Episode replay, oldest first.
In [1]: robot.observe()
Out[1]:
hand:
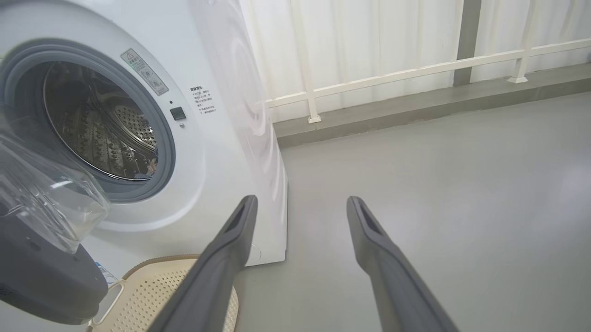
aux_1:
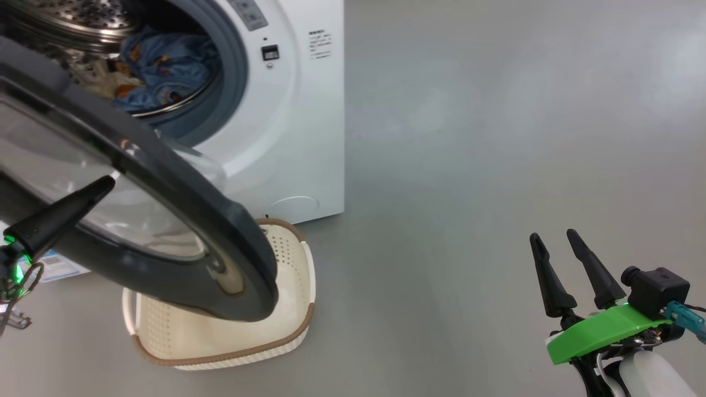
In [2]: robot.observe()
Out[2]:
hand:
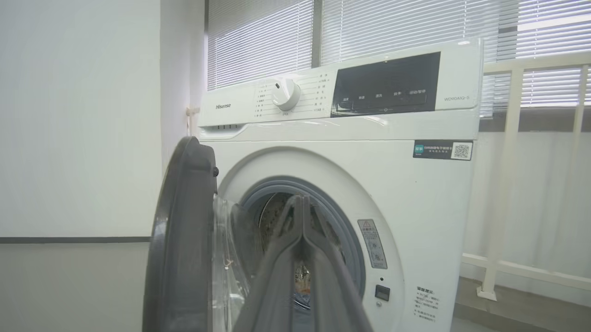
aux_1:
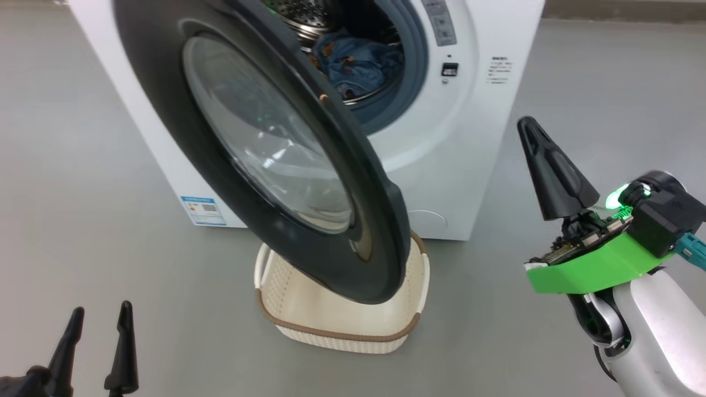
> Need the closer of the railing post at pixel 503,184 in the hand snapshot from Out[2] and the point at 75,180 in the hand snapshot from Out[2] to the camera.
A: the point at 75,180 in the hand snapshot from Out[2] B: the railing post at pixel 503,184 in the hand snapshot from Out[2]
B
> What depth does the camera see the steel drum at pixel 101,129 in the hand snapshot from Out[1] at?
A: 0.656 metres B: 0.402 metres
A
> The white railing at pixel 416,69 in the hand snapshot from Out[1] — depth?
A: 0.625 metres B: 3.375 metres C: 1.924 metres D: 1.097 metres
D
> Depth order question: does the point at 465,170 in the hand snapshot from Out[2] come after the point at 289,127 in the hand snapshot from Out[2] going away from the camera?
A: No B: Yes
A
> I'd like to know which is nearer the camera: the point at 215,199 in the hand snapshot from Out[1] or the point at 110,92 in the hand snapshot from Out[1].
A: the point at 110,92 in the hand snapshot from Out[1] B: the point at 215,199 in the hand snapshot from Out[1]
B
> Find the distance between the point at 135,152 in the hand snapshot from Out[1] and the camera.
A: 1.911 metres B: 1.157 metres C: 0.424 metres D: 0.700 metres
D
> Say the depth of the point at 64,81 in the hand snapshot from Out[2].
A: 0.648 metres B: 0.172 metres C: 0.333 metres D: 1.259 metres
D
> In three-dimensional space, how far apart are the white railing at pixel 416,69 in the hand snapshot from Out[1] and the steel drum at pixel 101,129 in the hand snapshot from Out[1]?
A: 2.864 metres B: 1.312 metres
B
